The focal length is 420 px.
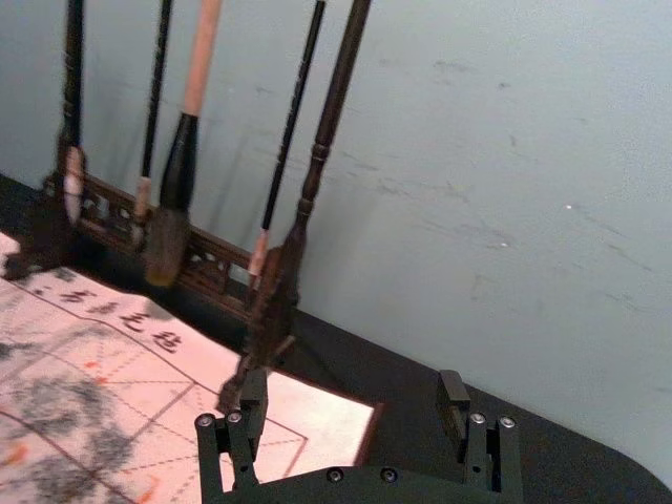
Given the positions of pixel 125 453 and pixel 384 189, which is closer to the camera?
pixel 125 453

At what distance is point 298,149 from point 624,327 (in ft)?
1.151

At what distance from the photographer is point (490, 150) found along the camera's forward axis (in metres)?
0.367

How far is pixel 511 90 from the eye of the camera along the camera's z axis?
1.144 feet

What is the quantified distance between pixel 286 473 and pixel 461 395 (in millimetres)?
181

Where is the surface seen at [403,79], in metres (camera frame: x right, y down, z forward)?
(0.064, -0.157, 0.374)

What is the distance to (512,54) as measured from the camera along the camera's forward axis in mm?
341

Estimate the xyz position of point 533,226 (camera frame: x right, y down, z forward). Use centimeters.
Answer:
(18.2, -2.4, 37.3)

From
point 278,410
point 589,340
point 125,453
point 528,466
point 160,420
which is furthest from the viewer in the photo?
point 589,340

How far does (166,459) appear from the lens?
0.266m

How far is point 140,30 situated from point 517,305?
49.1 centimetres

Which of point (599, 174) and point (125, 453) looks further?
point (599, 174)

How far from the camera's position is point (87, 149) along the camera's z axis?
0.519 meters

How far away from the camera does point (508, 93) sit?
0.350m

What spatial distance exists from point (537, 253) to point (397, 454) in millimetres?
216

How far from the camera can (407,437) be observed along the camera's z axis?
34.1 cm

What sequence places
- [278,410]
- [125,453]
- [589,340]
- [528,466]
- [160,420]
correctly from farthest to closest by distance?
[589,340], [528,466], [278,410], [160,420], [125,453]

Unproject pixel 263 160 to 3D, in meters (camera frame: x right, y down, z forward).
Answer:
(-0.075, -0.099, 0.443)

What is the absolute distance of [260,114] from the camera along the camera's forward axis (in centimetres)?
43.0

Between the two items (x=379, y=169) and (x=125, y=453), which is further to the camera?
(x=379, y=169)

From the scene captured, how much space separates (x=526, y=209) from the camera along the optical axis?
371mm

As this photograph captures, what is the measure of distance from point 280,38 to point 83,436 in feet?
1.221

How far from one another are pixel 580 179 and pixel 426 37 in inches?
7.09
